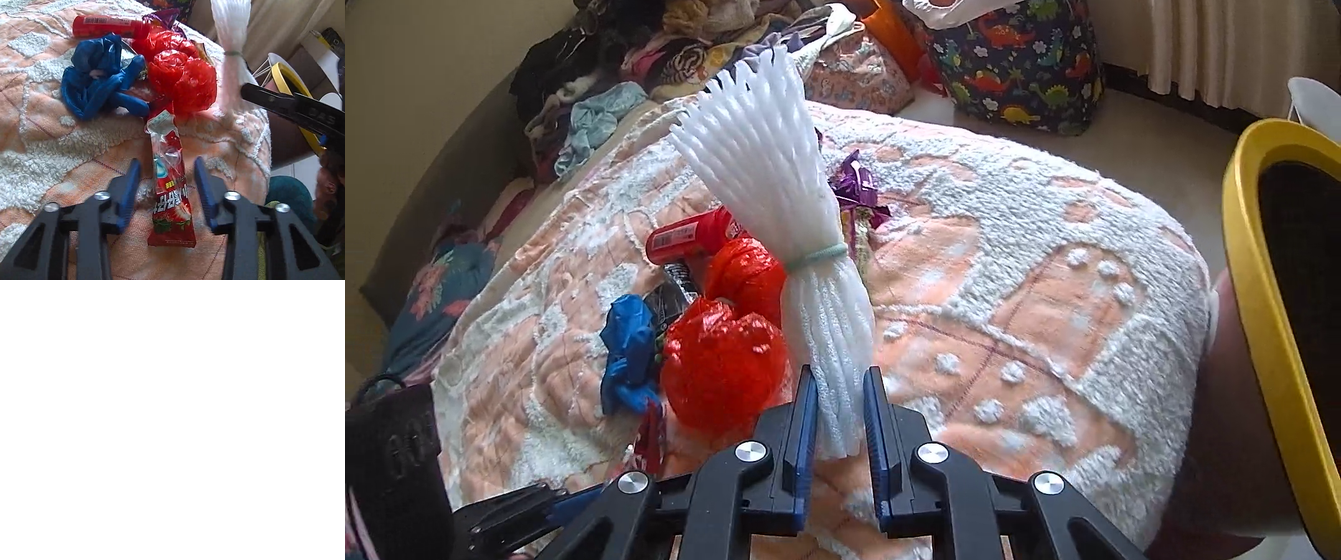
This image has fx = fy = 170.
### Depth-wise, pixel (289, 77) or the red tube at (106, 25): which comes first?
red tube at (106, 25)

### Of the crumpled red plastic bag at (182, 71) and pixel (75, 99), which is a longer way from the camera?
crumpled red plastic bag at (182, 71)

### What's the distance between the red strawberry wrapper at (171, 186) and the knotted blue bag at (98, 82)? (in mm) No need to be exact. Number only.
89

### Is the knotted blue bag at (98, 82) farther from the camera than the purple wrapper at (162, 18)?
No.

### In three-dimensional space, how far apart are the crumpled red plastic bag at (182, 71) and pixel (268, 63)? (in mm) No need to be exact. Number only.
872

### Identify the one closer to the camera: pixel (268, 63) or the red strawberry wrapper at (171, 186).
red strawberry wrapper at (171, 186)

